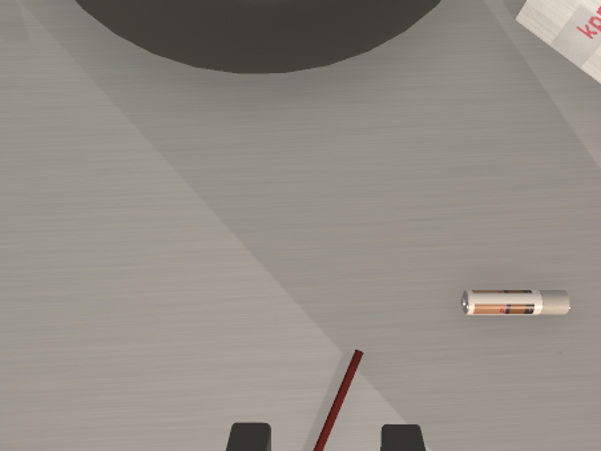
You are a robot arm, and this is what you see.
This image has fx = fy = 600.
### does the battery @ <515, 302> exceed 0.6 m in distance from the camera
no

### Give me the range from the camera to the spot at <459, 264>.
0.266 m

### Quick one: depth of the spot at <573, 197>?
0.272 m

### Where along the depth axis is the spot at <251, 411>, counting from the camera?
0.253 m

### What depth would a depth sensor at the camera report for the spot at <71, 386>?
0.256 m

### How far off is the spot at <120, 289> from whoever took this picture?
0.265 m

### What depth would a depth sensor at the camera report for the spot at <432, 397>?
0.253 m

